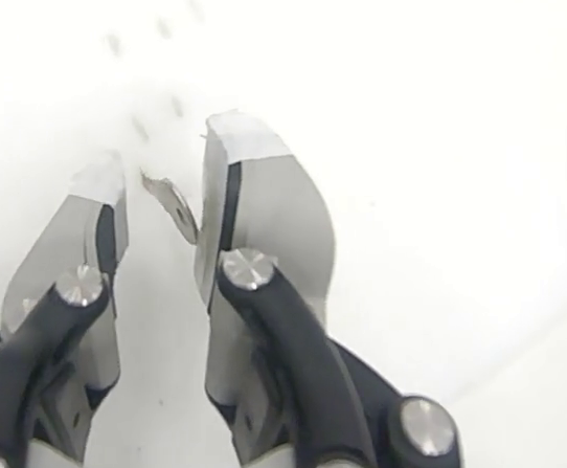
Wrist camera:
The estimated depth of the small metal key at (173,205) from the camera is 6.0 inches.
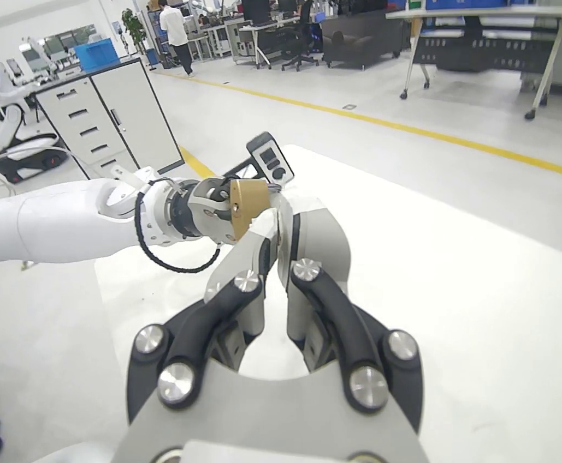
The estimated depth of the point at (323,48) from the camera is 154.8 inches.
